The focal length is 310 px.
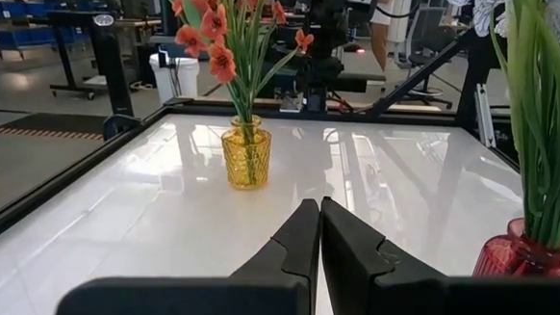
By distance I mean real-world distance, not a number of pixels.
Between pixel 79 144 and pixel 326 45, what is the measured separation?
107.14 inches

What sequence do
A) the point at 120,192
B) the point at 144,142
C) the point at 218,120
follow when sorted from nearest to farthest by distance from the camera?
the point at 120,192 < the point at 144,142 < the point at 218,120

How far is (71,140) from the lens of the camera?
279.8 centimetres

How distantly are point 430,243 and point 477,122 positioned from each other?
0.458 meters

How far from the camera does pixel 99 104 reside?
371.1 cm

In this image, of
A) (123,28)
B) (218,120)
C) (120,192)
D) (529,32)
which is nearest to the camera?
(529,32)

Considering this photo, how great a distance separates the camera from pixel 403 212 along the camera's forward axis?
42.0cm

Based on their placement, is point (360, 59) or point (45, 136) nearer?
point (360, 59)

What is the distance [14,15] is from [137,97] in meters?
1.898

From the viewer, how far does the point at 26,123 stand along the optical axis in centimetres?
314.1

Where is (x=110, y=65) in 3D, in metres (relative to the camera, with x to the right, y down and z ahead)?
(-1.242, -0.671, 2.319)

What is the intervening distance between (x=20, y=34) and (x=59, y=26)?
1006 millimetres

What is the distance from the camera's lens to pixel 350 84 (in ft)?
3.205

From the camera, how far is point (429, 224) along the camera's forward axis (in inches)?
15.61

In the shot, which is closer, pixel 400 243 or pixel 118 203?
pixel 400 243

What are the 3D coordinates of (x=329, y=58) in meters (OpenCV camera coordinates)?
(0.111, -0.220, 0.688)

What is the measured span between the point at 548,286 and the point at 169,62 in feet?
4.078

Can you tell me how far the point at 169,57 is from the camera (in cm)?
111.7

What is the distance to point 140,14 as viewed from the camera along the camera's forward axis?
468.3cm

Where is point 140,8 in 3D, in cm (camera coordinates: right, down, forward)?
(-204.4, -220.1, 464.6)

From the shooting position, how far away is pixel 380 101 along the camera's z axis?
729mm

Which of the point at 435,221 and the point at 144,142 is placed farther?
the point at 144,142

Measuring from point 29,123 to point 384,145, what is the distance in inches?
145.40
